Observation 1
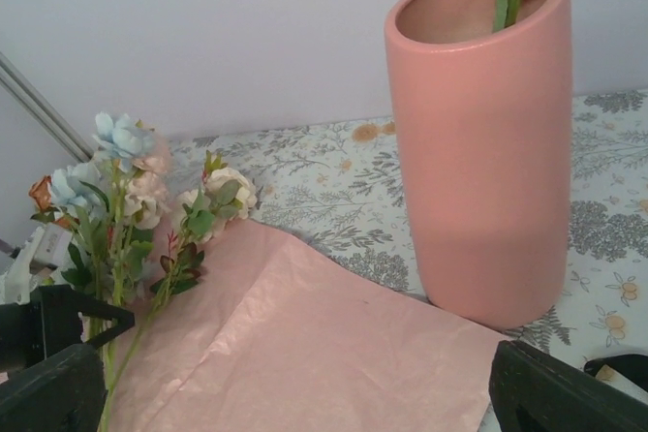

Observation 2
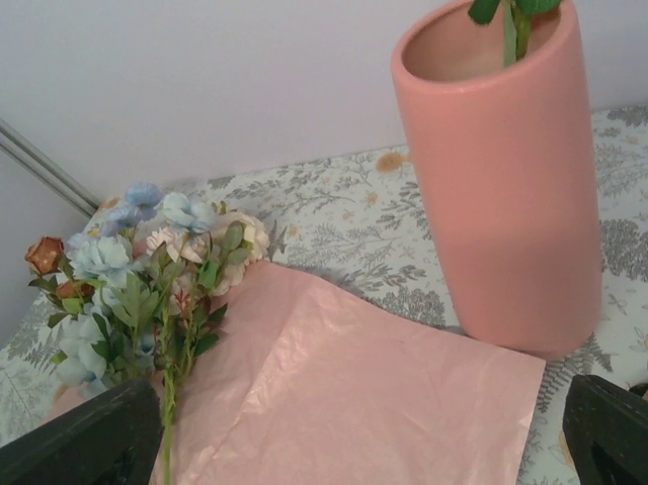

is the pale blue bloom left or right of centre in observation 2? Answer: left
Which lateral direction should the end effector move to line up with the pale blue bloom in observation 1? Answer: left
